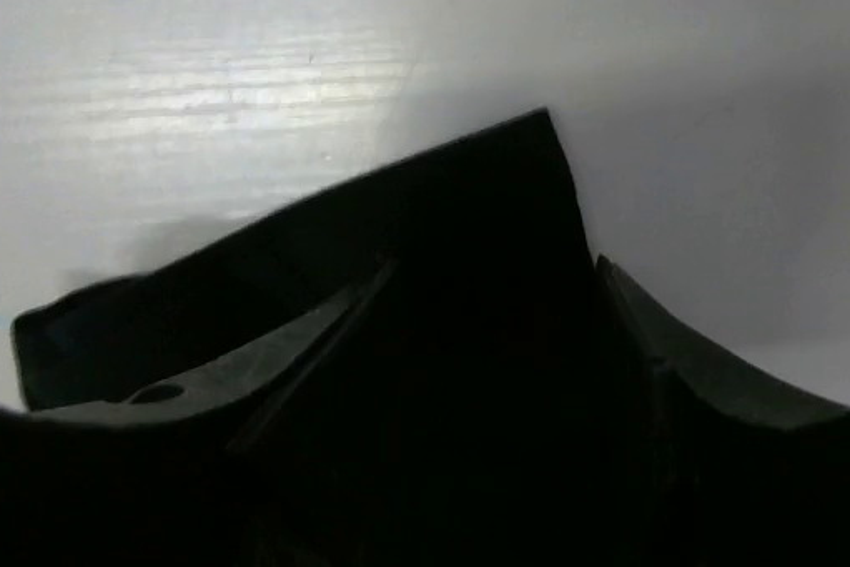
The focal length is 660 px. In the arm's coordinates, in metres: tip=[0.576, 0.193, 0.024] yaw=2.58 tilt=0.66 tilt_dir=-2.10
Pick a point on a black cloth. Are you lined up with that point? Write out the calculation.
Black cloth: pixel (476, 198)
Where the gripper would land, going straight down: (497, 273)
Offset right in the image ≈ -0.004 m
Offset up in the image ≈ 0.018 m
Image right, in the arm's axes = (cos(yaw), sin(yaw)) = (cos(2.58), sin(2.58)) = (-0.846, 0.533)
Image up, in the arm's axes = (-sin(yaw), cos(yaw)) = (-0.533, -0.846)
Move = offset right × image right + offset up × image up = -0.004 × (-0.846, 0.533) + 0.018 × (-0.533, -0.846) = (-0.006, -0.017) m
Target = tip + move = (0.576, 0.193) + (-0.006, -0.017) = (0.570, 0.176) m
Distance to move = √((-0.006)² + (-0.017)²) = 0.018 m
Lined up (within 0.02 m)? 0.018 < 0.02, so yes
